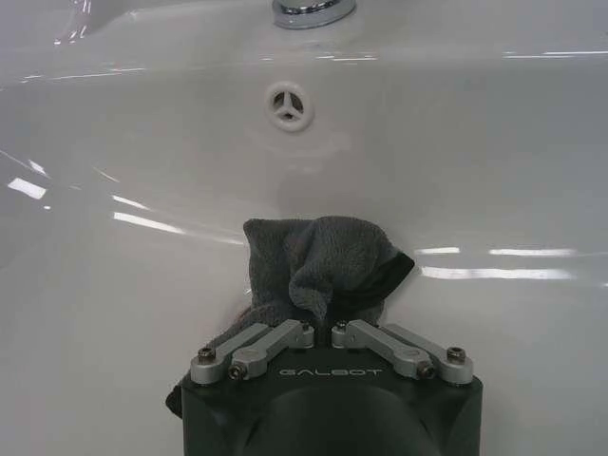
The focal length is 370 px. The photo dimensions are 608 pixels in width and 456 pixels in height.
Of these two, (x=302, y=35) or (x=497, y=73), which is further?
(x=302, y=35)

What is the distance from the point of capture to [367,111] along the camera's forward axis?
0.643ft

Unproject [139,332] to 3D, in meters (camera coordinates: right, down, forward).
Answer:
(-0.110, 0.070, 0.251)

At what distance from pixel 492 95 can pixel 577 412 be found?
15.5cm

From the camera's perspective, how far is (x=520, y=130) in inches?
6.90

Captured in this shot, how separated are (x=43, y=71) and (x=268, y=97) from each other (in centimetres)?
17.3

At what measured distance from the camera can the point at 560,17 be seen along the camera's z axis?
6.73 inches

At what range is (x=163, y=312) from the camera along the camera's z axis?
0.837ft

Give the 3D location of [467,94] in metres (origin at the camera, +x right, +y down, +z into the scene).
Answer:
(0.080, -0.064, 0.174)

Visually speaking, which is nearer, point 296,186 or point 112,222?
point 296,186

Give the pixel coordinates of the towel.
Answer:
[322, 262]

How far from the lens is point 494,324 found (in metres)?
0.202

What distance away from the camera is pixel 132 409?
0.223 m

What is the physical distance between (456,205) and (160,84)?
0.193 meters

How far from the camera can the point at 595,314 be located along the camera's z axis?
0.192 meters

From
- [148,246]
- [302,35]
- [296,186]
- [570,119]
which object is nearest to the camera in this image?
[570,119]

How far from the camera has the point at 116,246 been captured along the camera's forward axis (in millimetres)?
287

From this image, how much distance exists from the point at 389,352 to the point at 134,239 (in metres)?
0.228
